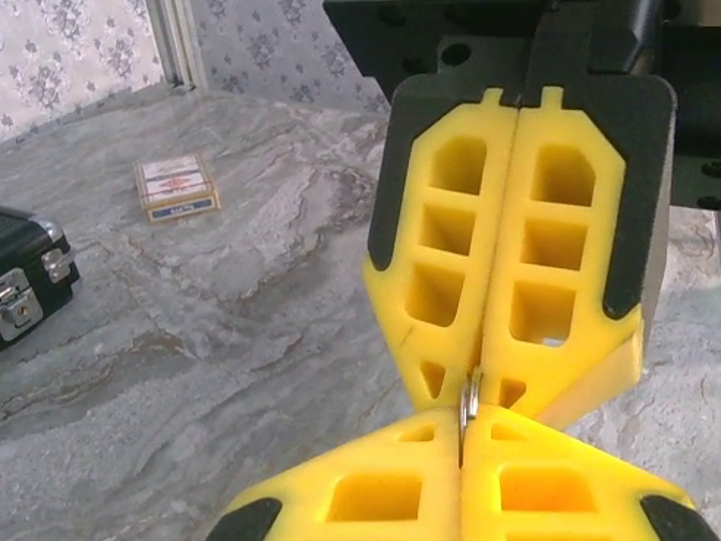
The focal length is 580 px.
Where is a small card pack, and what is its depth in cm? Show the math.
Position in the image: (175, 188)
Edge pixels: (140, 194), (212, 181)
Size in pixels = √((212 - 140)² + (194 - 181)²) = 73 px
Actual size ≈ 5.9 cm
Depth = focal length · actual size / size in pixels = 580 · 5.9 / 73 = 46.9 cm
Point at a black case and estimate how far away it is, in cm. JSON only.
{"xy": [25, 276], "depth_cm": 35.3}
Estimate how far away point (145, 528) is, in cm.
26.6
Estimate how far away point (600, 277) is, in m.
0.092
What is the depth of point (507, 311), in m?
0.097
